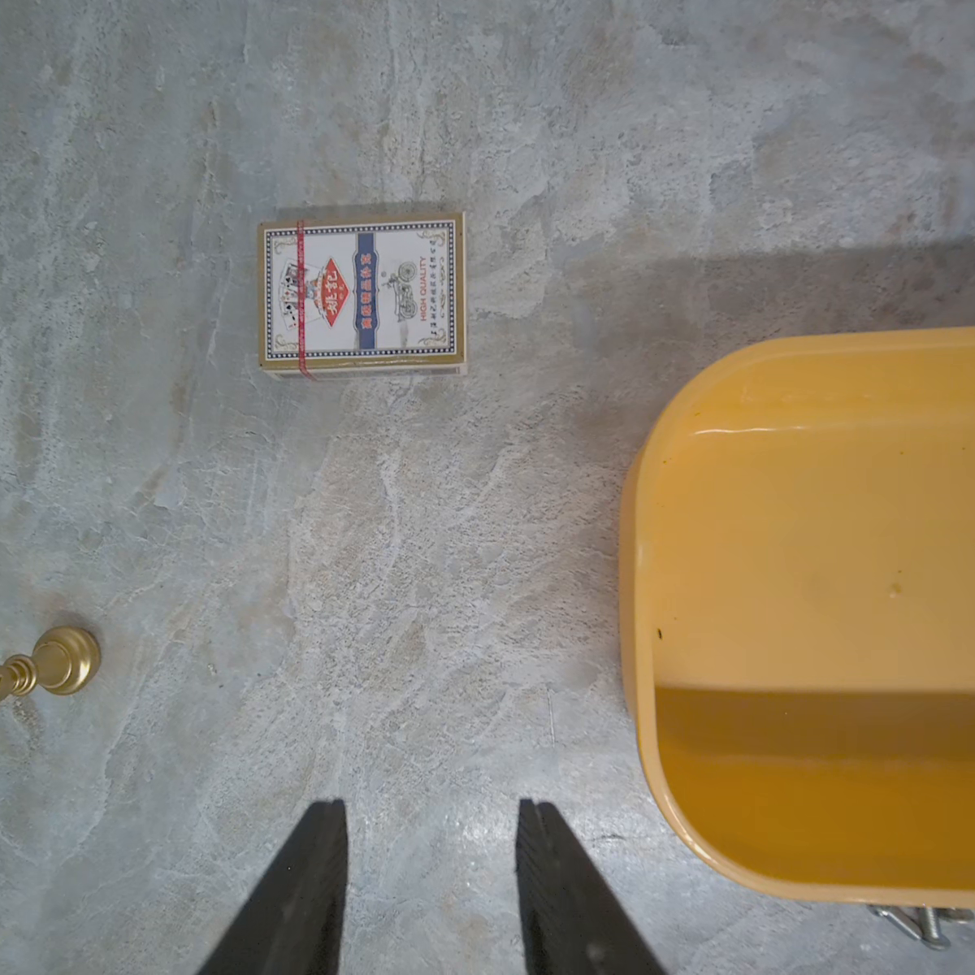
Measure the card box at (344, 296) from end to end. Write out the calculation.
Real span ≈ 8.5 cm
Edges: (259, 300), (464, 292)
Span in the image = √((464 - 259)² + (300 - 292)²) = 205 px
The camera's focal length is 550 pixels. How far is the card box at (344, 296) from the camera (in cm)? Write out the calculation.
Distance from the camera = focal length × real span / span in the image = 550 × 8.5 / 205 = 22.8 cm
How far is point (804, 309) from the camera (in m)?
0.227
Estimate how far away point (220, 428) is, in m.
0.249
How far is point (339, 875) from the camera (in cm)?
8.9
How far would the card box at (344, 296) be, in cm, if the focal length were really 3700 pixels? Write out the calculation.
Distance from the camera = focal length × real span / span in the image = 3700 × 8.5 / 205 = 153.4 cm
